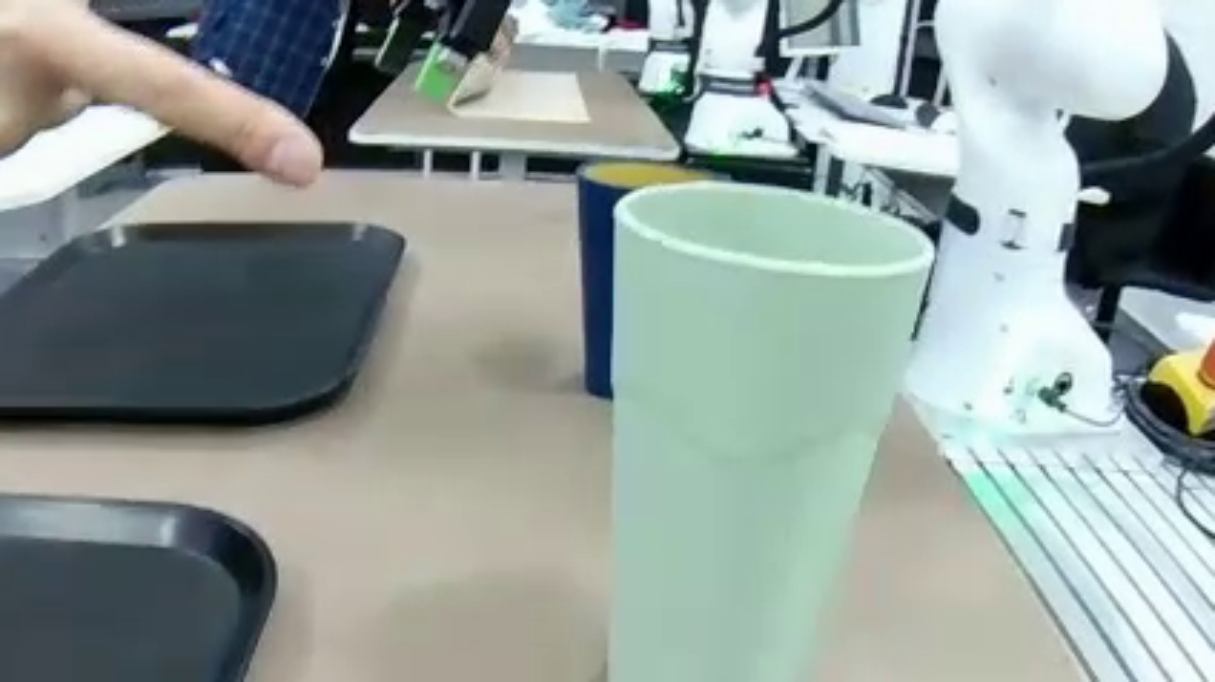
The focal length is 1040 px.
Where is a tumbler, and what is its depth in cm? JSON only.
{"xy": [760, 459], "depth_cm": 26.5}
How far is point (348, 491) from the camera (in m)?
0.44
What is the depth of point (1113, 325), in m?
2.46
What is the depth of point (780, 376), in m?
0.25
